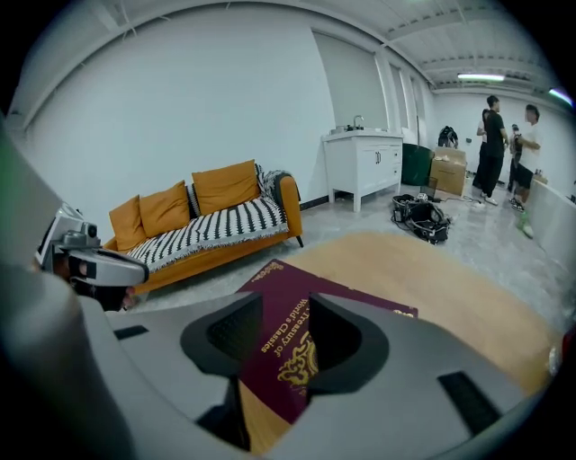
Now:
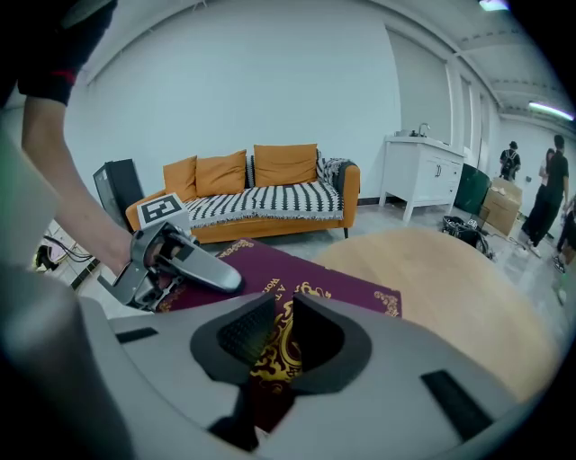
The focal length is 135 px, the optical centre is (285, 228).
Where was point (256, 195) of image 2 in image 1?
[201, 226]
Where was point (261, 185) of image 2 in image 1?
[206, 213]
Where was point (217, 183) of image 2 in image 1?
[162, 220]
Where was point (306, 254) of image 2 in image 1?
hidden
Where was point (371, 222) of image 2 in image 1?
[323, 222]
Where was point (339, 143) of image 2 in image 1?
[277, 153]
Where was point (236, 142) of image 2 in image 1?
[175, 173]
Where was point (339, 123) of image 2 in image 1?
[274, 134]
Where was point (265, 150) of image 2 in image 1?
[203, 176]
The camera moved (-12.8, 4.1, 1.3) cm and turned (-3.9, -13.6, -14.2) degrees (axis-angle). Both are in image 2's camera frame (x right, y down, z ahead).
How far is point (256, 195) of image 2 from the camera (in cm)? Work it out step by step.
Match in image 1: (201, 226)
Lens distortion: too large to triangulate
Depth by eye ≈ 87.8 cm
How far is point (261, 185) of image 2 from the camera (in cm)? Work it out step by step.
Match in image 1: (206, 213)
Lens distortion: too large to triangulate
Depth by eye ≈ 108.8 cm
